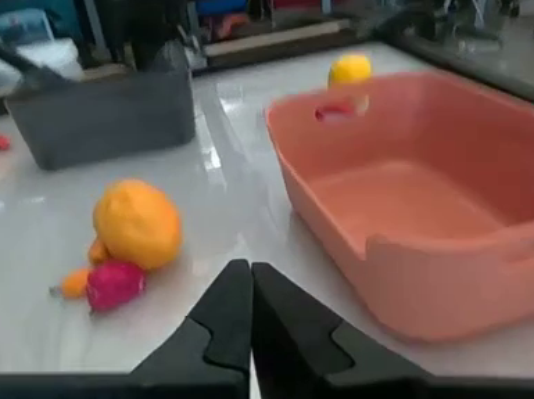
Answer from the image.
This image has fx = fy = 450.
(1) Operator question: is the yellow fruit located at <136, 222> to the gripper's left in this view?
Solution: yes
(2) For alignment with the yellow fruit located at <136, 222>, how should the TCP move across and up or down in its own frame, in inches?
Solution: left: 2.4 in, down: 2.6 in
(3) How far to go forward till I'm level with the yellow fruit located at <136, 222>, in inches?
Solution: 7.3 in
